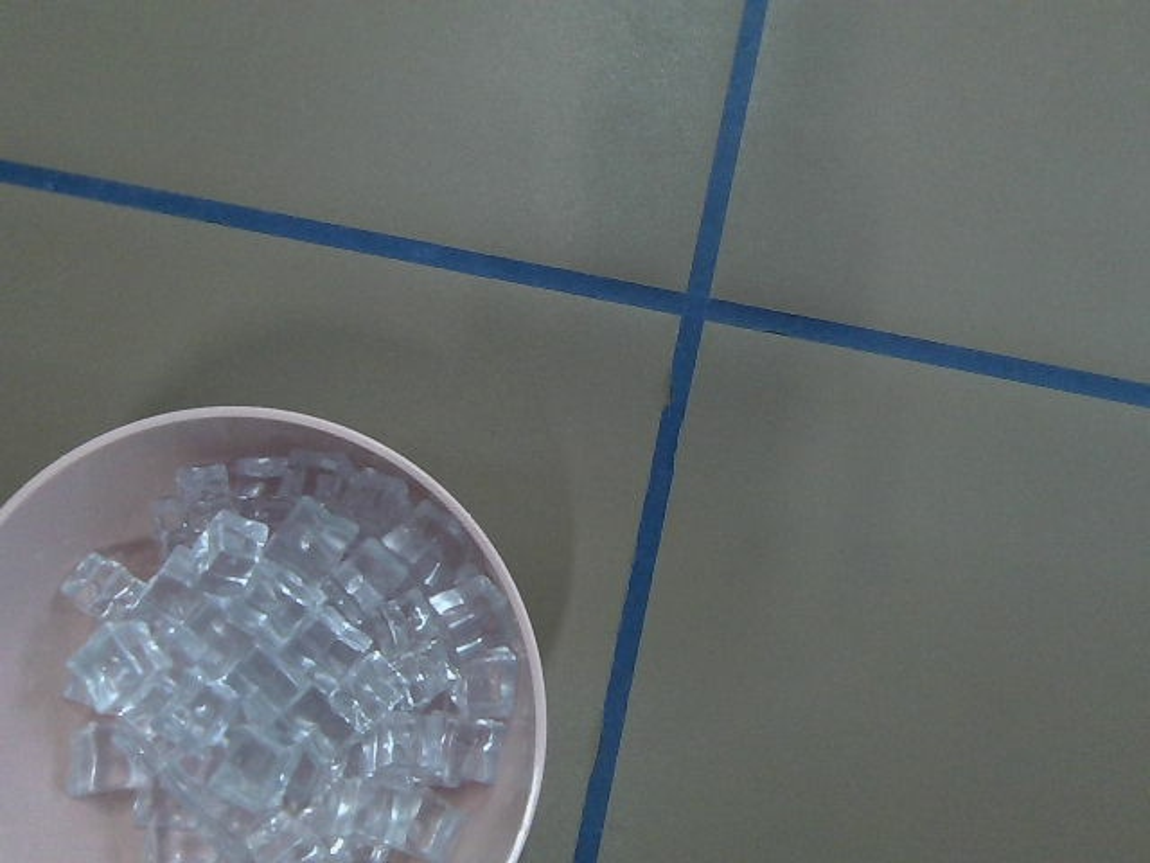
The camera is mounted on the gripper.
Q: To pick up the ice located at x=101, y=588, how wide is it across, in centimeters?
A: 2.6
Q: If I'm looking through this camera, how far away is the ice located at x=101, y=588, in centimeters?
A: 31.0
